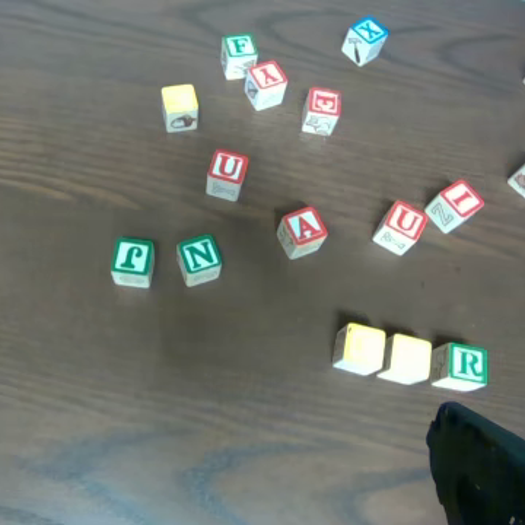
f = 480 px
Q: Which way is the green-lettered cube seen at (x=134, y=253), left or right of the gripper jaws?
A: left
Q: Figure out whether the green cube seen at (x=458, y=359) lies left or right of the hand.
A: Right, as far as I can tell.
Q: how much further does the gripper need to advance to be level with the green cube seen at (x=458, y=359)
A: 21.9 cm.
Q: For this image, determine the depth of the green-lettered cube seen at (x=134, y=253).
A: The depth is 37.7 cm.
